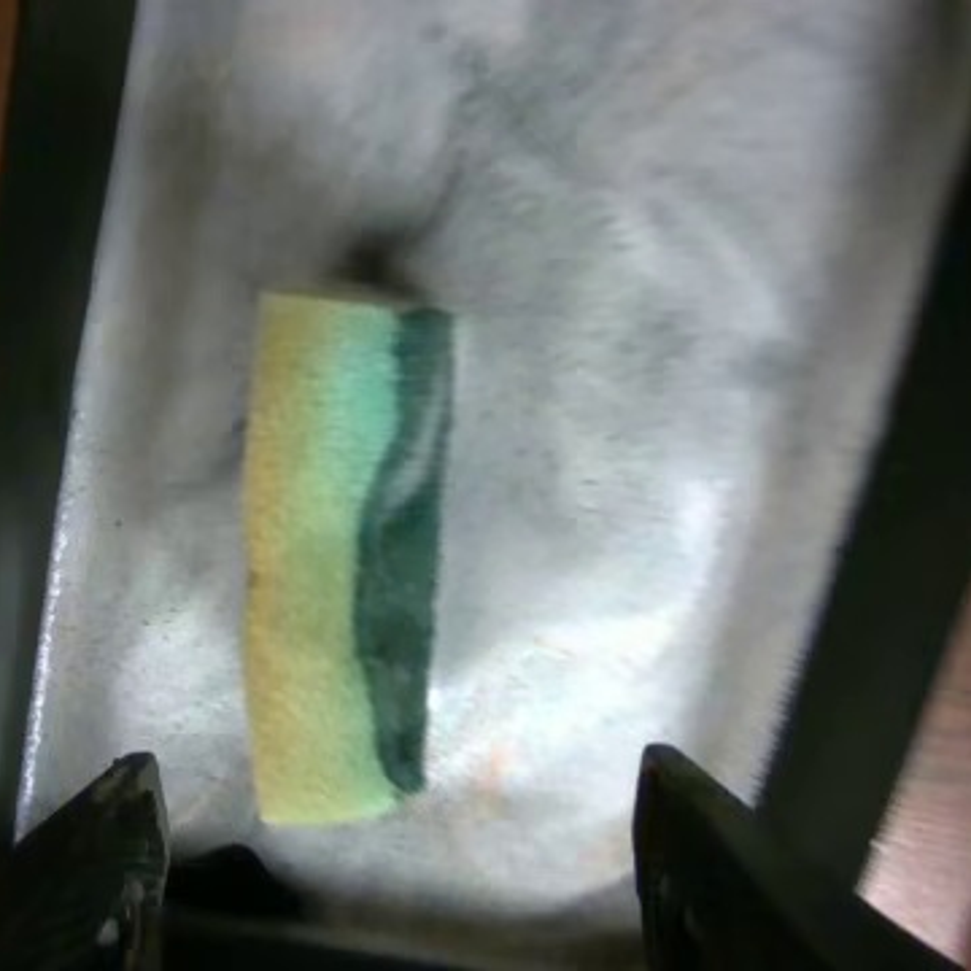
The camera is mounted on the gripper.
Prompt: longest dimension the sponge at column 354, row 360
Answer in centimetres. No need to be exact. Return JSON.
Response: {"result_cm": 9}

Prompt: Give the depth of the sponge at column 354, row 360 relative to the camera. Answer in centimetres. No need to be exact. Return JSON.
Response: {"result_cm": 14}

